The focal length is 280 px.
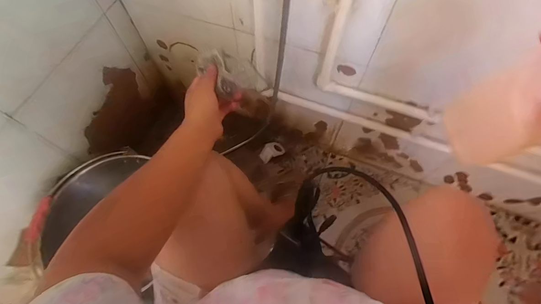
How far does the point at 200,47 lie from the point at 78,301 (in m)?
0.643

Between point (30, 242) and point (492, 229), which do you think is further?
point (30, 242)

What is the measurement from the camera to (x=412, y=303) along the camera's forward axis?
409 mm

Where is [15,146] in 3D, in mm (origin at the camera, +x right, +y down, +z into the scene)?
(-704, -16, 774)

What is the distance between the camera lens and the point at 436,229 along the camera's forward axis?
1.389 feet

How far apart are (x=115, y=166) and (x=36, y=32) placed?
0.976ft

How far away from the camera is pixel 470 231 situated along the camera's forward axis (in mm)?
408

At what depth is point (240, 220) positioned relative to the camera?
2.013 feet

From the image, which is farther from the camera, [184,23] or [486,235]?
[184,23]

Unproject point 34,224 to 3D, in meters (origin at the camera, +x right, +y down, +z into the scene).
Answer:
(-0.476, 0.147, 0.565)

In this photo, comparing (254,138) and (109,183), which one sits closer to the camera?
(109,183)

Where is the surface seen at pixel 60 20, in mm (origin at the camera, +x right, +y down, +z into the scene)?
(-436, -274, 584)

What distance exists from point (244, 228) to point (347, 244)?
351mm

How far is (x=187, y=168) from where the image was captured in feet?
1.668

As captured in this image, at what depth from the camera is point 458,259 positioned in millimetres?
408

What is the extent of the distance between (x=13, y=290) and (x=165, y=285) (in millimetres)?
490

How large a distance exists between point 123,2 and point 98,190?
45.1cm

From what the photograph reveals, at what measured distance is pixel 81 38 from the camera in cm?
64.0

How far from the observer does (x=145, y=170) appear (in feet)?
1.375

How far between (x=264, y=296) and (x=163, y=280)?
249 millimetres

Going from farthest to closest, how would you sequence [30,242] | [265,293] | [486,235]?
[30,242] > [486,235] > [265,293]

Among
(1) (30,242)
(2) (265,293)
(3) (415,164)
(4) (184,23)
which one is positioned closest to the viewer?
(2) (265,293)

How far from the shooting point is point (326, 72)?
24.28 inches
